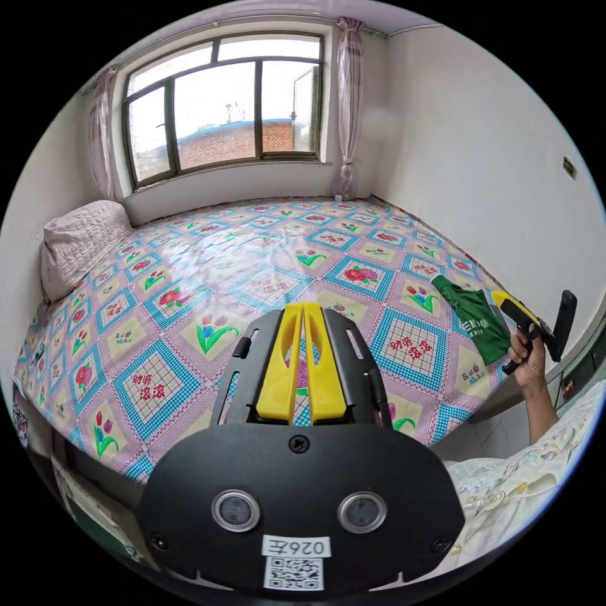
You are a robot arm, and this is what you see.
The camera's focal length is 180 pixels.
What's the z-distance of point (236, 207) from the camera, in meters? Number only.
1.46
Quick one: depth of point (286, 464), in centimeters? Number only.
4
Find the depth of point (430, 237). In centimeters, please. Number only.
117
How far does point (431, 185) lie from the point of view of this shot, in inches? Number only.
42
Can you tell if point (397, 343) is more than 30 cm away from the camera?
Yes.
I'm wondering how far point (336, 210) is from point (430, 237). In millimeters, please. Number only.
853
